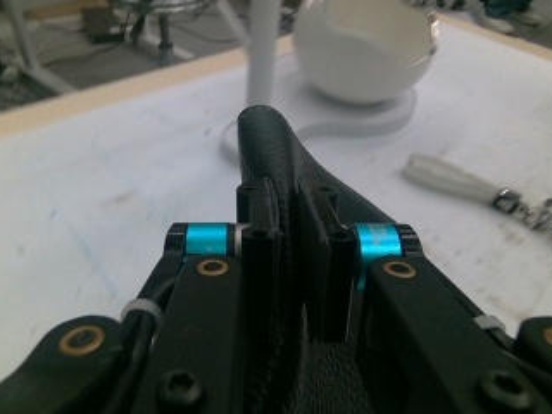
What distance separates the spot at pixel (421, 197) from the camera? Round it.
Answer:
32 cm
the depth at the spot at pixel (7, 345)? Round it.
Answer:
19 cm
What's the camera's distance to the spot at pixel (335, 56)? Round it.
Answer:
33 cm
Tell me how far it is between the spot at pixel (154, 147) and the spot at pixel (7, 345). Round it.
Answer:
19 cm
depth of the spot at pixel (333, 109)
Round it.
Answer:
37 cm
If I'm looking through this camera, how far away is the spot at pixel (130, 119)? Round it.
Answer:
35 cm
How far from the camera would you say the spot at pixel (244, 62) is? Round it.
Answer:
46 cm
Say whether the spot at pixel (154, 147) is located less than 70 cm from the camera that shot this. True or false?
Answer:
true
